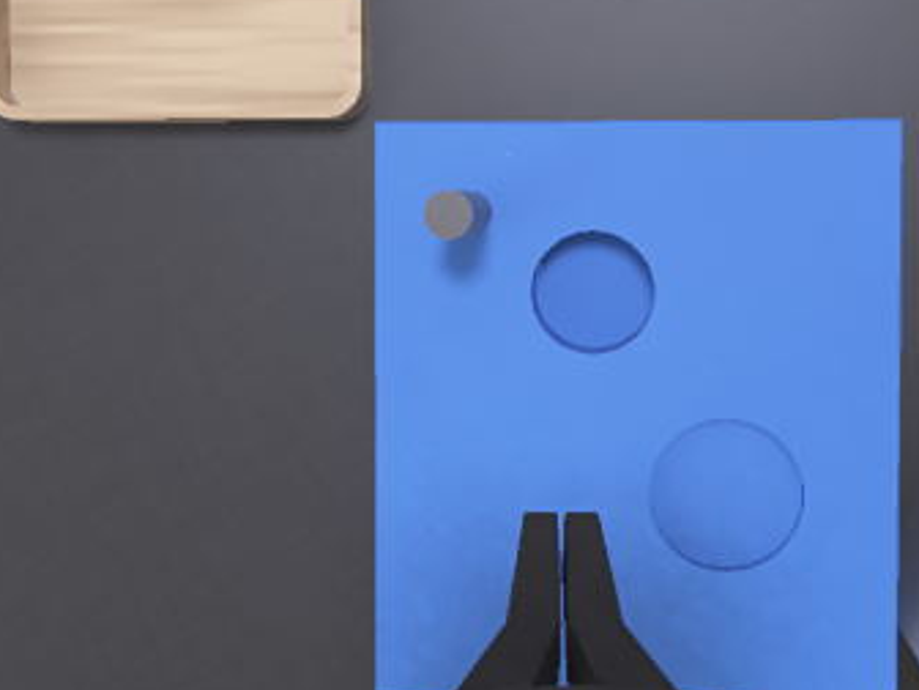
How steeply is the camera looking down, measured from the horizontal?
~80°

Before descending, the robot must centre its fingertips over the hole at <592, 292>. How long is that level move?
~1.1 inches

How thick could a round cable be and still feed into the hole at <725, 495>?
~1.1 inches

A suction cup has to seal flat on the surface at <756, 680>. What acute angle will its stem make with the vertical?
~0°

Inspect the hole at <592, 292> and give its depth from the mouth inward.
~0.5 inches

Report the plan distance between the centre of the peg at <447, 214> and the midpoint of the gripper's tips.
~1.9 inches

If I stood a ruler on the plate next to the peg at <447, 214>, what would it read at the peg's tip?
~1.2 inches

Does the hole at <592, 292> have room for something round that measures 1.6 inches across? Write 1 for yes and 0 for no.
0

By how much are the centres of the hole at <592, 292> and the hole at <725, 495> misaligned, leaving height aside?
~1.8 inches

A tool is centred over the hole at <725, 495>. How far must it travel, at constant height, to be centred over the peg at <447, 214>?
~2.8 inches

